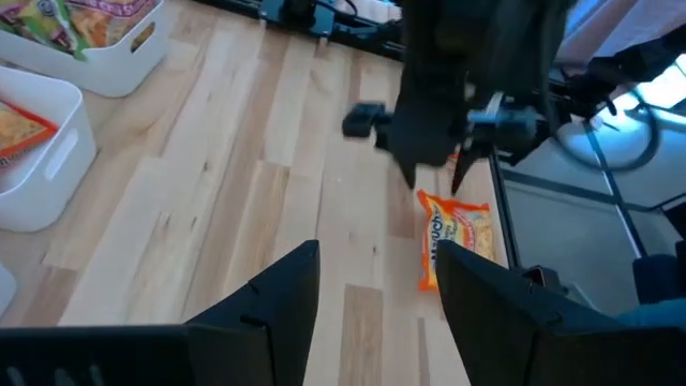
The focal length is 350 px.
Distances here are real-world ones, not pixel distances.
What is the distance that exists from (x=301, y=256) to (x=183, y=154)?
0.396 m

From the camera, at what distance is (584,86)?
0.694m

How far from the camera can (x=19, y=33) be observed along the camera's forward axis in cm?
37.9

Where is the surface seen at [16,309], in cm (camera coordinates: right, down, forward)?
(-29.4, 10.1, 30.7)

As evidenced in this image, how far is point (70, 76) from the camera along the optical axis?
16.65 inches

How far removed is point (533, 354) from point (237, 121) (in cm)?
47.7

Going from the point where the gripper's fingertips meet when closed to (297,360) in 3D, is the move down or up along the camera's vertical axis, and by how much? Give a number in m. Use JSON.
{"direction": "down", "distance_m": 0.018}

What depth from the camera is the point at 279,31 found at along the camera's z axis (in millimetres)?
607

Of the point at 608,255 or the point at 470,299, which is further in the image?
the point at 608,255

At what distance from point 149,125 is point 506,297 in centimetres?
47.9

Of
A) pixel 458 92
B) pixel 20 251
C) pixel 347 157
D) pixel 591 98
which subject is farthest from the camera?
pixel 591 98

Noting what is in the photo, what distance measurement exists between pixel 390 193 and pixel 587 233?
1676 mm

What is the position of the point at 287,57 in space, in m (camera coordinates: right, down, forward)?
(-0.097, -0.232, 0.578)

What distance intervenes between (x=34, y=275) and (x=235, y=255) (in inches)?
7.14

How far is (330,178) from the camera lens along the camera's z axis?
1.557 feet

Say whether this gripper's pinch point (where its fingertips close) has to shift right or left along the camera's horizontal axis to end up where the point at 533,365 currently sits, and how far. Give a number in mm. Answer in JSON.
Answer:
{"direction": "right", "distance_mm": 23}

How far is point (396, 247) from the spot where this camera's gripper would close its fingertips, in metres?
0.345

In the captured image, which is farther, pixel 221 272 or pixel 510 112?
pixel 221 272

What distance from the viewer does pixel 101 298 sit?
12.93 inches

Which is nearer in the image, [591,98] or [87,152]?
[87,152]

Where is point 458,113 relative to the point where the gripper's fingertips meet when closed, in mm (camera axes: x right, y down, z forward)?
(79, -85, 166)

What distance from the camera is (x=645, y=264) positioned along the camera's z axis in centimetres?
111.0

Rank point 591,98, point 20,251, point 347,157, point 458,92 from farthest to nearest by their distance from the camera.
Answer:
point 591,98
point 347,157
point 20,251
point 458,92

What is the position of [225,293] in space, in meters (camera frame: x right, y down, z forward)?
(-0.126, 0.102, 0.363)

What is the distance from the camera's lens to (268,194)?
1.431ft

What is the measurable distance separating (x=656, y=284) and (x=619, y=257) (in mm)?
731

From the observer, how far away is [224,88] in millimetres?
506
